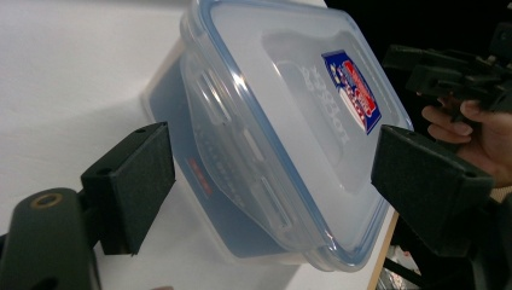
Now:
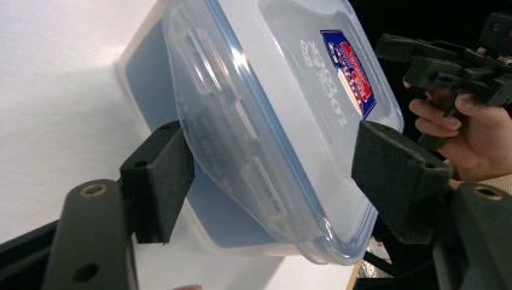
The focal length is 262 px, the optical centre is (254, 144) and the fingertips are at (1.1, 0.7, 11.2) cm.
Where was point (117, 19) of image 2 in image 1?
[143, 58]
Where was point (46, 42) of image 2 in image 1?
[83, 82]
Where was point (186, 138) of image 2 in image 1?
[202, 160]
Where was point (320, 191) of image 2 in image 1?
[322, 206]
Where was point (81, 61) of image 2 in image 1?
[111, 95]
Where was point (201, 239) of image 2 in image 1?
[219, 250]
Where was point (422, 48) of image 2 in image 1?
[430, 58]
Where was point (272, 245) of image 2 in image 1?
[285, 255]
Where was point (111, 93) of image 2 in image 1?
[137, 121]
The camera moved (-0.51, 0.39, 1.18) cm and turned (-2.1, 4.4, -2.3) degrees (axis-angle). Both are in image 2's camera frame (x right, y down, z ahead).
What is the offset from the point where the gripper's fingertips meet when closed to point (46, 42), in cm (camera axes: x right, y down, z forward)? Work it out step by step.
Same point in image 1: (83, 82)
Lens distortion: small
Without the rotation = (83, 82) rotated by (2.1, -4.4, 2.3) degrees = (54, 60)
Shift in y = 60 - 42 = 18 px
Pixels from centre = 60 - 144 = -84 px
Depth = (focal length × move down - pixels from centre × move ahead) / shift = (262 × 0.39 - (-84) × 1.18) / 18 = (102.18 - (-99.12)) / 18 = 201.3 / 18 = 11.2 cm
Right of the camera = (x - centre x) × depth / focal length = (46 - 254) × 11.2 / 262 = -8.9 cm
Down from the camera = (y - centre y) × depth / focal length = (42 - 144) × 11.2 / 262 = -4.4 cm
Offset = (right, down, depth) - fingertips = (-8.9, -4.4, 11.2) - (1.1, 0.7, 11.2) = (-10.0, -5.1, 0.0) cm
Would the fingertips close on that exact spot? no
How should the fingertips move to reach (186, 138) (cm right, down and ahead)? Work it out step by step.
Same point in image 1: (202, 160)
Lens distortion: small
Without the rotation = (202, 160) rotated by (2.1, -4.4, 2.3) degrees = (180, 148)
Shift in y = 148 - 138 = 10 px
Pixels from centre = 148 - 144 = 4 px
Depth = (focal length × move down - pixels from centre × move ahead) / shift = (262 × 0.39 - 4 × 1.18) / 10 = (102.18 - 4.72) / 10 = 97.46 / 10 = 9.7 cm
Right of the camera = (x - centre x) × depth / focal length = (186 - 254) × 9.7 / 262 = -2.5 cm
Down from the camera = (y - centre y) × depth / focal length = (138 - 144) × 9.7 / 262 = -0.2 cm
Offset = (right, down, depth) - fingertips = (-2.5, -0.2, 9.7) - (1.1, 0.7, 11.2) = (-3.6, -0.9, -1.5) cm
Would the fingertips close on that exact spot? maybe
